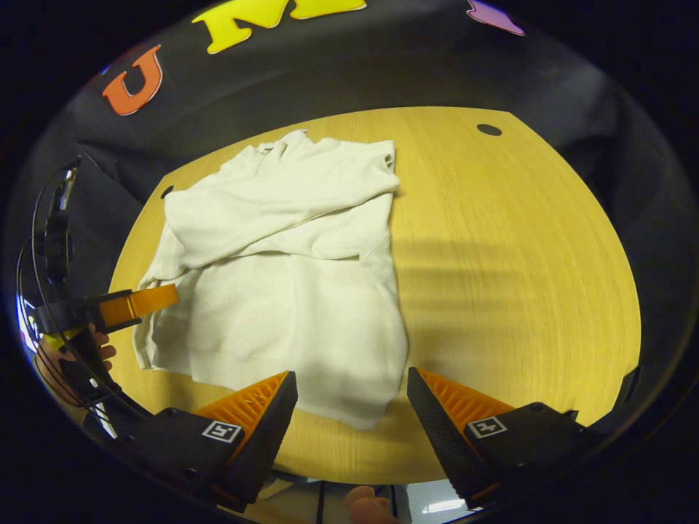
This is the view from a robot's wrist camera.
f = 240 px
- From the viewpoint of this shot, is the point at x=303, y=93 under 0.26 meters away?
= no
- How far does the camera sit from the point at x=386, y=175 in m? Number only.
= 0.301
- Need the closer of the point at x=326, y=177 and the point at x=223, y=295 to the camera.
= point at x=223, y=295
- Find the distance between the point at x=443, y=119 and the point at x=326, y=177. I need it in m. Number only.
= 0.328
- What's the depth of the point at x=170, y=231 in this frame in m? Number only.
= 0.383
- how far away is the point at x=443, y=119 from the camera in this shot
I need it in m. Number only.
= 0.403
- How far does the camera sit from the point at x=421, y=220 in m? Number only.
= 0.283
